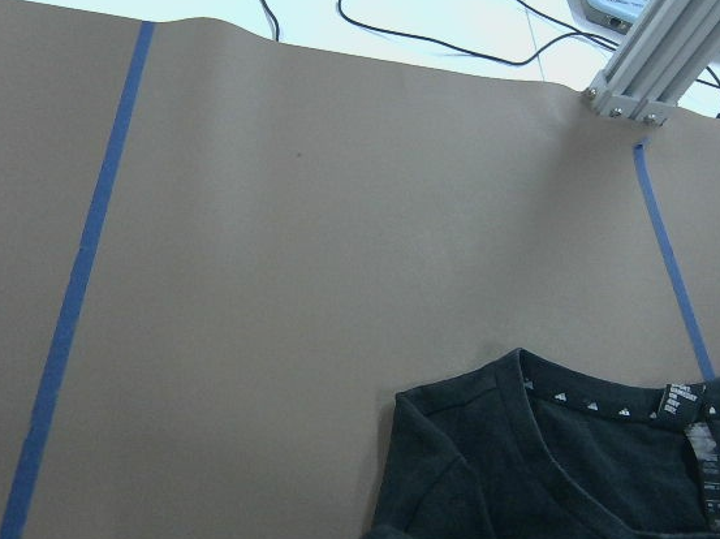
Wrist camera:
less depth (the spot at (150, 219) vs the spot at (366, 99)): the spot at (150, 219)
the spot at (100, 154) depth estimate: 39.6 cm
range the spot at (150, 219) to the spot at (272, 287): 8.8 cm
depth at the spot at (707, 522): 33.8 cm
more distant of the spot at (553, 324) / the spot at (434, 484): the spot at (553, 324)
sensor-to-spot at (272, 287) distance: 36.9 cm
